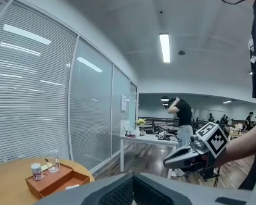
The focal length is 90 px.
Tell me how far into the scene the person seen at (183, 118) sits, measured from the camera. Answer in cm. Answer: 153.7 cm.
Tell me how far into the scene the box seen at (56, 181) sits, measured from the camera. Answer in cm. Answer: 28.3 cm.
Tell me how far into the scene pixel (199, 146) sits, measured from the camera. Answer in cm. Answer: 20.1 cm.
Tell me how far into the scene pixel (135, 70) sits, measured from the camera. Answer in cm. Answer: 382.2 cm.
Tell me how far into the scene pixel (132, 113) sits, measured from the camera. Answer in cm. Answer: 366.6 cm.
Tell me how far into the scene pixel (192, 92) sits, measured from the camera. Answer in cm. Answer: 325.4 cm.
